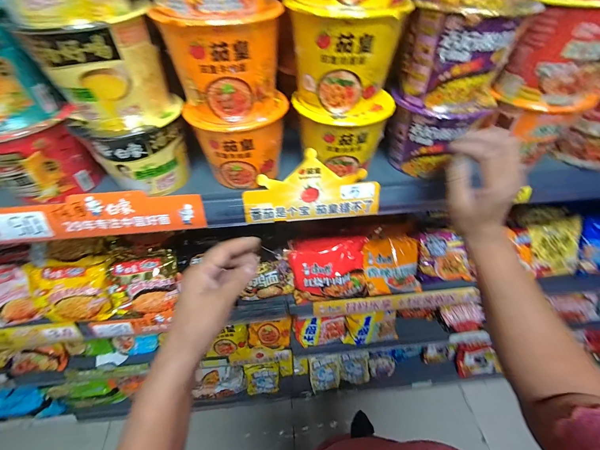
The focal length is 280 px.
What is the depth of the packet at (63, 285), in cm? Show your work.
Endpoints: (28, 285), (108, 285)
Actual size ≈ 17.1 cm
Size in the image = 108 - 28 = 80 px
Depth = focal length · actual size / size in the image = 280 · 17.1 / 80 = 59.9 cm
